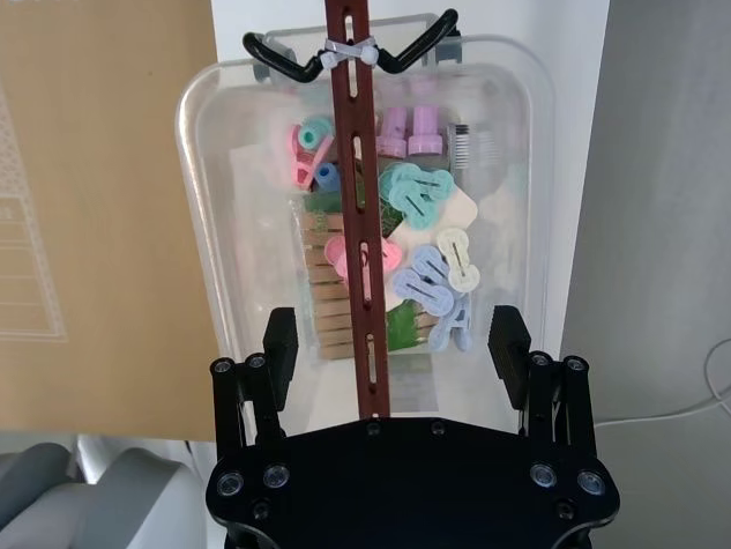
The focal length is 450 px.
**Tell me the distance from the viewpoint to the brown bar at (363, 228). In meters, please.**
It's roughly 0.216 m from the lens.

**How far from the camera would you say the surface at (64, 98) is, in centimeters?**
Somewhere near 41.8 cm.

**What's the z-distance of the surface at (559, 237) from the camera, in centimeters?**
Estimated at 37.8 cm.

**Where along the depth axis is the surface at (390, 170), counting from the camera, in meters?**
Its depth is about 0.336 m.

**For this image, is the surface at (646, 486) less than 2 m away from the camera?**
yes

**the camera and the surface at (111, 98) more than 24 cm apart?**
yes

